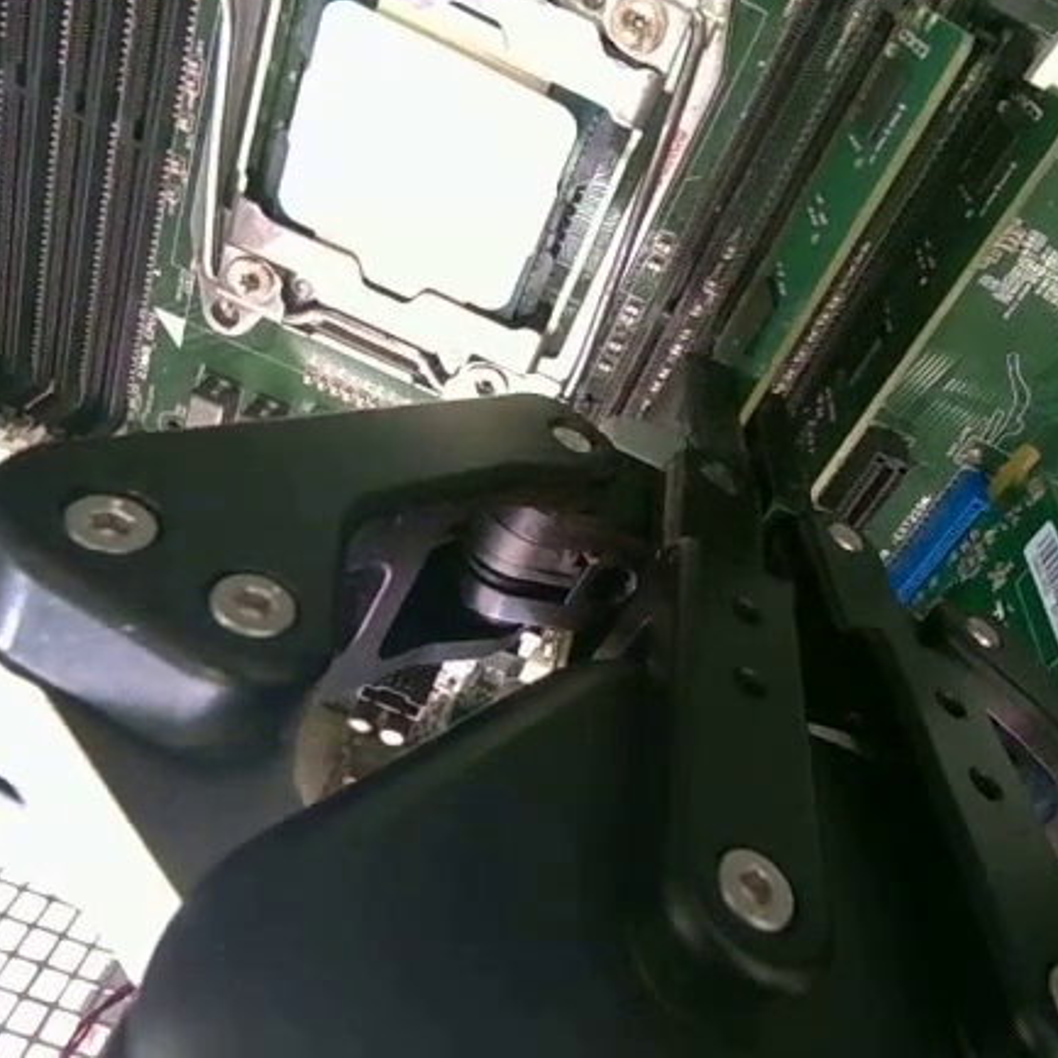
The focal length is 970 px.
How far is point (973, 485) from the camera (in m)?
0.181
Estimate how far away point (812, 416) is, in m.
0.169
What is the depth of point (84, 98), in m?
0.164
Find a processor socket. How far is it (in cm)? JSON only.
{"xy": [485, 91], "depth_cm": 15.0}
